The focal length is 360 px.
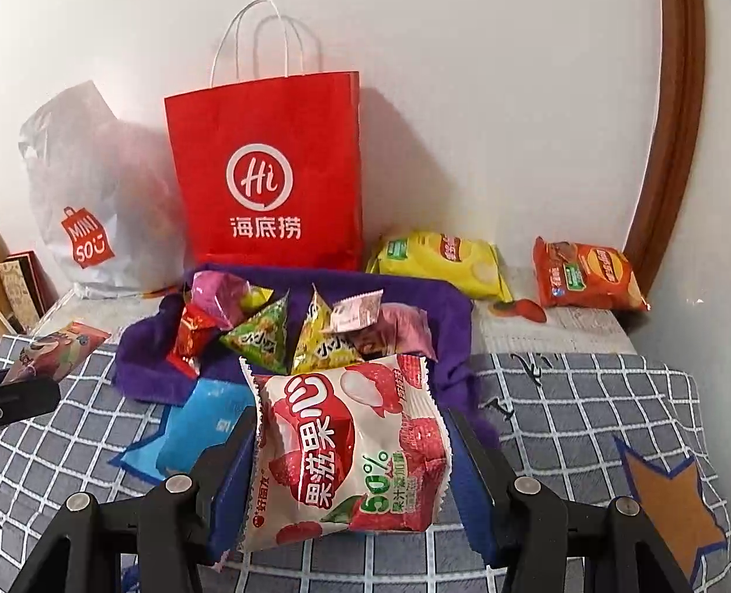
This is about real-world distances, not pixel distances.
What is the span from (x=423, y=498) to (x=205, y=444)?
0.174 meters

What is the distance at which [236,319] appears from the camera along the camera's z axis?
1.177ft

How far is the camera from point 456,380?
288 millimetres

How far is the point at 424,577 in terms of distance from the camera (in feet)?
0.601

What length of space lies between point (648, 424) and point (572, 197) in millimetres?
347

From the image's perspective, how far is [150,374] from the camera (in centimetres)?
28.3

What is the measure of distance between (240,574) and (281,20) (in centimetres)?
57.6

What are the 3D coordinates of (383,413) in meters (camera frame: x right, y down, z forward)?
(0.006, 0.034, 0.102)

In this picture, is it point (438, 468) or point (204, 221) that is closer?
point (438, 468)

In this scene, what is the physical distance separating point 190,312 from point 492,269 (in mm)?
373

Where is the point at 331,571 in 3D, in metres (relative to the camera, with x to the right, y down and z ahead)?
(-0.021, 0.182, 0.187)

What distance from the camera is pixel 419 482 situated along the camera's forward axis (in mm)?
92

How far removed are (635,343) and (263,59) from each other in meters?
0.735

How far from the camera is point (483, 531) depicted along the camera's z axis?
6.6 centimetres

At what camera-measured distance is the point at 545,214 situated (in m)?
0.494

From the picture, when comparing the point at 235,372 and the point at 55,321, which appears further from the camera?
the point at 55,321

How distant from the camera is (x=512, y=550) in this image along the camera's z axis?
0.189 ft

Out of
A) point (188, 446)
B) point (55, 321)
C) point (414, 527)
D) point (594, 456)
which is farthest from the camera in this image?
point (55, 321)

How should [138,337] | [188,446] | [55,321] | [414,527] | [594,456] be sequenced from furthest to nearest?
1. [55,321]
2. [138,337]
3. [594,456]
4. [188,446]
5. [414,527]

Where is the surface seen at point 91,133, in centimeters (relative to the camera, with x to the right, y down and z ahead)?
(-33.7, -21.4, 31.8)

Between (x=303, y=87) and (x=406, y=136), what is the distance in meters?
0.175

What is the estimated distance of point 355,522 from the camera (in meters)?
0.090

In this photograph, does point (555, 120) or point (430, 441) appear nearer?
point (430, 441)
